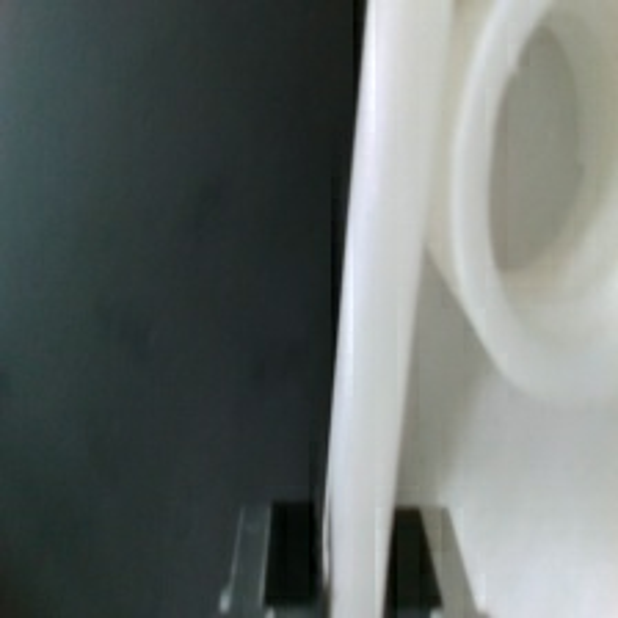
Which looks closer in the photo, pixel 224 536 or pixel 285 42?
pixel 285 42

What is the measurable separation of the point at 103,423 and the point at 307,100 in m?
0.077

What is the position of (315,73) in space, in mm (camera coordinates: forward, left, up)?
(101, -1, 30)

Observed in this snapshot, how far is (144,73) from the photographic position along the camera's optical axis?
10.7 centimetres

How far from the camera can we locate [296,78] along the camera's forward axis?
10.2 centimetres

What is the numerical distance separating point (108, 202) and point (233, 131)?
0.036 m

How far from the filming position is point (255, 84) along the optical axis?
104 mm

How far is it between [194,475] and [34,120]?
6.7 cm

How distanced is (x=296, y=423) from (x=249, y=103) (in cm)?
4.8

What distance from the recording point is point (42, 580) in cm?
13.5

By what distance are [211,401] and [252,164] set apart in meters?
0.038

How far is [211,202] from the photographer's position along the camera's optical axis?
0.109 meters

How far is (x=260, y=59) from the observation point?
0.103 meters

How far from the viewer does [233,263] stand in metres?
0.111

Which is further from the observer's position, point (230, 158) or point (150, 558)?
point (150, 558)

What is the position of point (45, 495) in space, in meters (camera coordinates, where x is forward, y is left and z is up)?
(0.130, 0.080, -0.032)

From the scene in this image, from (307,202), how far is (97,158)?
5.5 centimetres

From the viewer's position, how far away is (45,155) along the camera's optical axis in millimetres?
114

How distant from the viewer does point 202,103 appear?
106 mm

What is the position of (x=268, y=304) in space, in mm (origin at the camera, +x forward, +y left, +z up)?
(111, 11, 0)

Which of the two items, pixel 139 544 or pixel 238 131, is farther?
pixel 139 544
